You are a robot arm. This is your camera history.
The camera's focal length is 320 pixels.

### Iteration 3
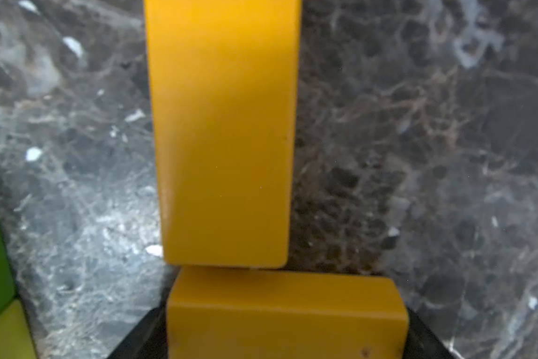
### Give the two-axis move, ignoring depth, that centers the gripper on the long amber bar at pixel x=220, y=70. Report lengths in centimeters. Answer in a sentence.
The planar move that aligns the end effector with the long amber bar at pixel x=220, y=70 is 1.1cm left and 7.1cm up.


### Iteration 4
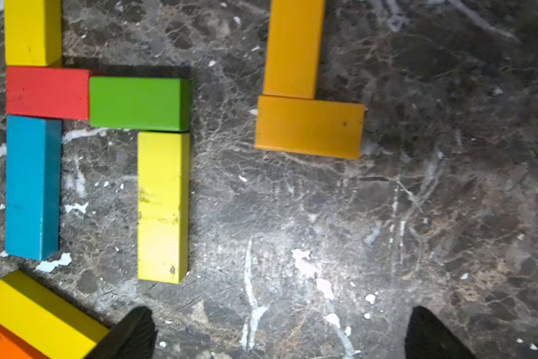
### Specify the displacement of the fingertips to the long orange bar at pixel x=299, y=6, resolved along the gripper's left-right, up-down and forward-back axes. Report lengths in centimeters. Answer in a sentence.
The move that takes the tool tip to the long orange bar at pixel x=299, y=6, in its own frame, is 1.1cm right, 7.0cm up and 12.2cm forward.

